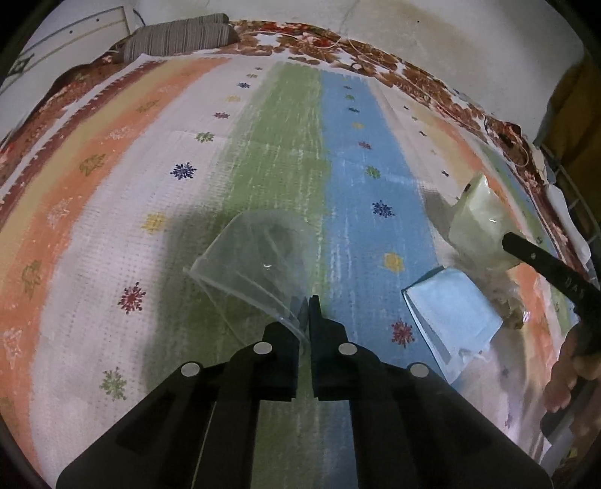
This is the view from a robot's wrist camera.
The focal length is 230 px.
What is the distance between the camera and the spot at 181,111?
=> 235 mm
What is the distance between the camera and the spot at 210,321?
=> 127 mm
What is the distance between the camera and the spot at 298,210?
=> 189 mm
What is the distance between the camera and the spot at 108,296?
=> 111 mm
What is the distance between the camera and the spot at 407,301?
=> 167 mm
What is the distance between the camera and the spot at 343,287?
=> 162 mm
